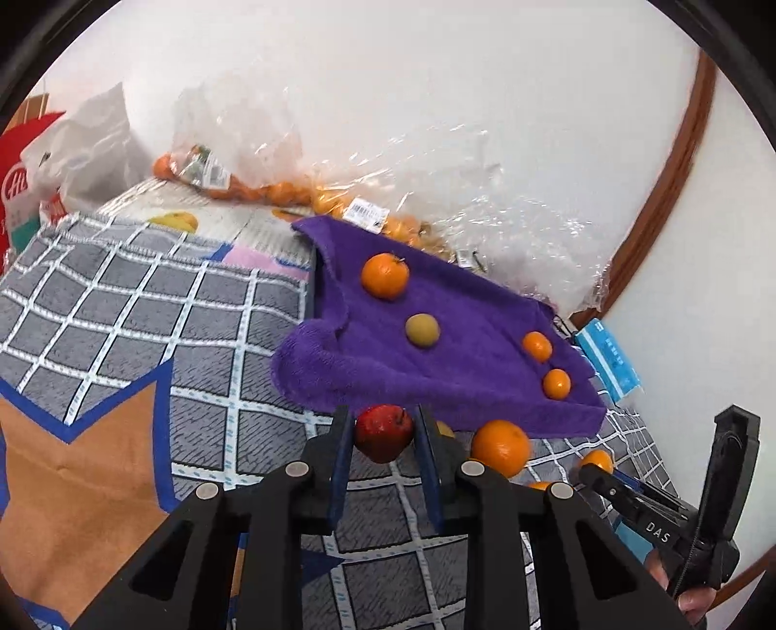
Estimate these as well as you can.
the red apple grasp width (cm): 2.2
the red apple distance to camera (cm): 10.5
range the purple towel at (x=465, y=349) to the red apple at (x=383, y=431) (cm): 18.7
